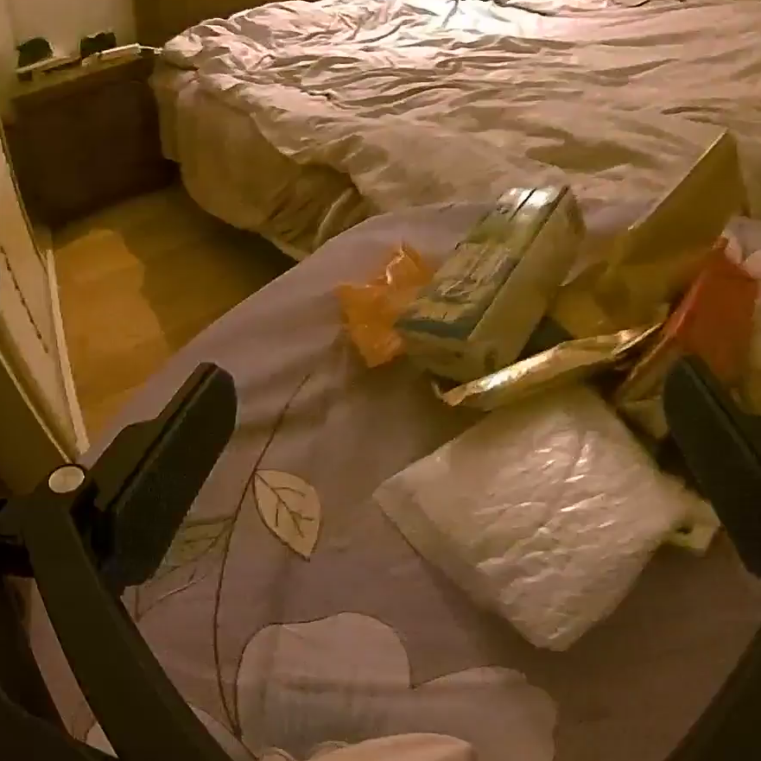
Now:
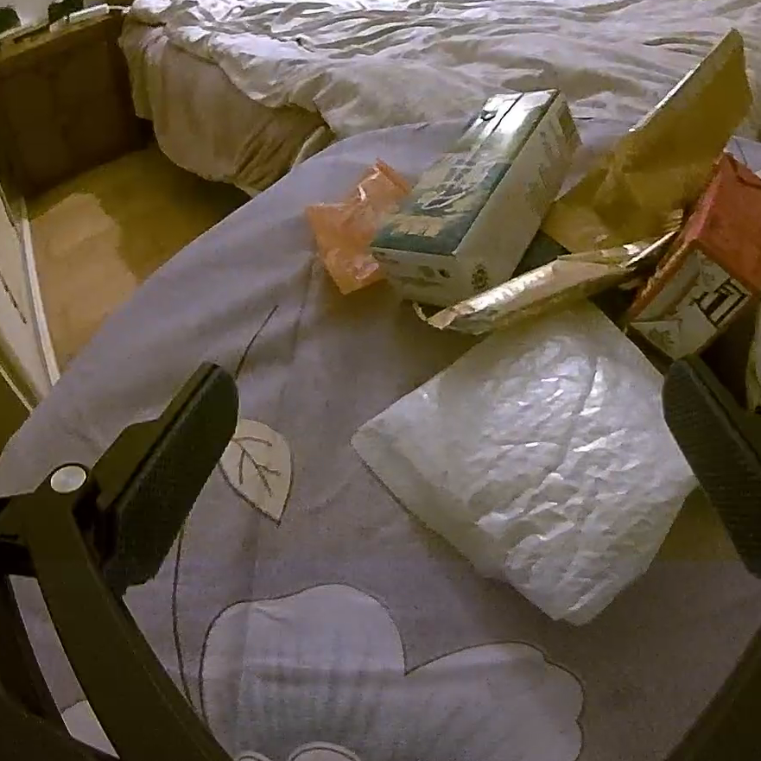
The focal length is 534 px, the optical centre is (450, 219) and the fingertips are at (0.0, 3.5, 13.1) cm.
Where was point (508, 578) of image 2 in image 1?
[500, 611]
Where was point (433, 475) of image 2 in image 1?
[443, 525]
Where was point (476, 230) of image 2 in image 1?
[488, 318]
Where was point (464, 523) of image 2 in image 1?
[466, 566]
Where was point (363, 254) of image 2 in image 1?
[388, 331]
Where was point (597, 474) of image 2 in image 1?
[578, 530]
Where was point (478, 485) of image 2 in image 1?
[480, 535]
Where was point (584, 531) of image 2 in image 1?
[564, 576]
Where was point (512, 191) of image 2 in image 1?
[521, 283]
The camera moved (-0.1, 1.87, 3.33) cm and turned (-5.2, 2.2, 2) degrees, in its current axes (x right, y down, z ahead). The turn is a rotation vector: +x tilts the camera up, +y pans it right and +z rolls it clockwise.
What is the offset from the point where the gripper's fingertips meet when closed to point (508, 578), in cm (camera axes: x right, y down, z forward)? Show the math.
Same point in image 1: (500, 611)
Lens distortion: too large to triangulate
Depth ≈ 13.9 cm
Right of the camera ≈ 1.8 cm
Down from the camera ≈ 11.2 cm
From the fingertips = (right, down, depth) - fingertips = (1.8, 11.2, 13.9) - (0.0, 3.5, 13.1) = (1.8, 7.7, 0.8) cm
Between the fingers? no
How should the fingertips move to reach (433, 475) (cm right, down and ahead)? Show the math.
Same point in image 1: (443, 525)
Lens distortion: too large to triangulate
Depth ≈ 16.8 cm
Right of the camera ≈ -0.6 cm
Down from the camera ≈ 8.8 cm
From the fingertips = (right, down, depth) - fingertips = (-0.6, 8.8, 16.8) - (0.0, 3.5, 13.1) = (-0.6, 5.3, 3.7) cm
Between the fingers? no
